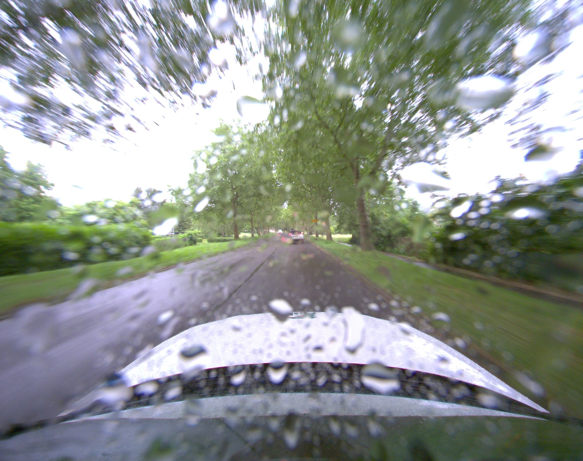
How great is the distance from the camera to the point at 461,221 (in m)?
12.7

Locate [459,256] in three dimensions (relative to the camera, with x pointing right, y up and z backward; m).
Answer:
(11.03, -1.83, -14.69)

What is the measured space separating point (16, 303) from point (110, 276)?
7.80ft

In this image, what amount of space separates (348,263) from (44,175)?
50692 mm

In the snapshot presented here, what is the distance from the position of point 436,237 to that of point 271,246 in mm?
13546

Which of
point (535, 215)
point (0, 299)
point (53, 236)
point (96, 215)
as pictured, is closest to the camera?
point (0, 299)

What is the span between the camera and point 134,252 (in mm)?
18093

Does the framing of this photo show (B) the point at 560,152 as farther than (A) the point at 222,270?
Yes

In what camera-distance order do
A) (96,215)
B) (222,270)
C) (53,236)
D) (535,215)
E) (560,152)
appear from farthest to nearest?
(96,215), (53,236), (535,215), (560,152), (222,270)

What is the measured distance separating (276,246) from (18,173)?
44.1m

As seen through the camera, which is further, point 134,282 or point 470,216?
point 470,216

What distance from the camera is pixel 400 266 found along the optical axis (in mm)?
8050

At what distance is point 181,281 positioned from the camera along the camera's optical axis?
22.3 ft

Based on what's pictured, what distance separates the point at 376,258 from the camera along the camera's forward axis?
404 inches

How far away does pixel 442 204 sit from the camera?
41.5 feet

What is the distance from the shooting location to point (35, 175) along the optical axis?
34685mm

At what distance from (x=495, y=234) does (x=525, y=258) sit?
1695mm

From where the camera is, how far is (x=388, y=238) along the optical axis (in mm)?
24652

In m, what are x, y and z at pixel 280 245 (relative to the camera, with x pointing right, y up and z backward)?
(-1.57, -1.67, -23.19)

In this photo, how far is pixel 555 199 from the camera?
1040 cm

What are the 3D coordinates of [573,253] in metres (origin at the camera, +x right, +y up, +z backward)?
(12.81, -1.09, -10.04)

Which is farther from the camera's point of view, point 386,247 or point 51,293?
point 386,247

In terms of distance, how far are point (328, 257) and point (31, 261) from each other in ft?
50.0
